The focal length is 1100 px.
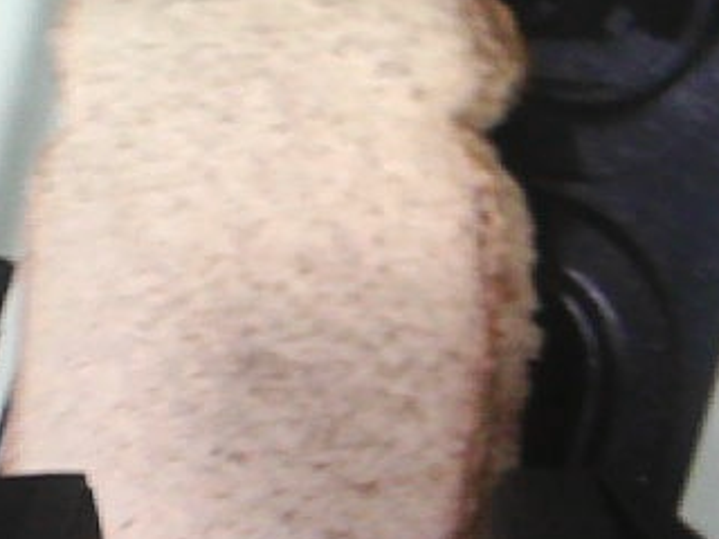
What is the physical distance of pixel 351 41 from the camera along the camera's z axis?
15.6 cm

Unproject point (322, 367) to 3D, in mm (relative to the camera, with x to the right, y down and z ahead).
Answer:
(-5, 14, 161)

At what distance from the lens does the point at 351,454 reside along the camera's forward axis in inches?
6.12

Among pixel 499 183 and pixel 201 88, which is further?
pixel 201 88

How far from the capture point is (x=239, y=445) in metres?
0.167

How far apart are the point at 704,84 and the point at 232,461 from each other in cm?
8.5

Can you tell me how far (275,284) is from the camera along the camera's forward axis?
16.4 centimetres

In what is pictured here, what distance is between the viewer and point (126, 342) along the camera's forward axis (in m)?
0.182

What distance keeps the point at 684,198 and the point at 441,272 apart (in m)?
0.032

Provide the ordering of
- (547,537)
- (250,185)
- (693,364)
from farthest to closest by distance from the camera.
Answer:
(250,185) > (693,364) > (547,537)

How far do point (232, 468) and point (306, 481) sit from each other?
14 mm

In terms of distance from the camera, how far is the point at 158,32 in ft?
0.576

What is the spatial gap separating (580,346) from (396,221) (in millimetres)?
30

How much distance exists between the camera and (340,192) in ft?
0.521

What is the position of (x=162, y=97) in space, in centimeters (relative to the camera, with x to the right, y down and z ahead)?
(-3.1, -2.7, 17.5)

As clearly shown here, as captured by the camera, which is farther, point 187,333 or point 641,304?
point 187,333

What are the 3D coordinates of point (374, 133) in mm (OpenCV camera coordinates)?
(2, -19, 156)

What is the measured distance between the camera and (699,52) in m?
0.147

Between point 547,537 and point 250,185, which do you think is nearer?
point 547,537

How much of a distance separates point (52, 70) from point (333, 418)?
0.105 meters

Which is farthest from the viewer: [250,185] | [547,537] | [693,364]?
[250,185]

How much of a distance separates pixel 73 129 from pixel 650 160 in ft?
0.306

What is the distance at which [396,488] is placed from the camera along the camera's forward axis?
151 mm
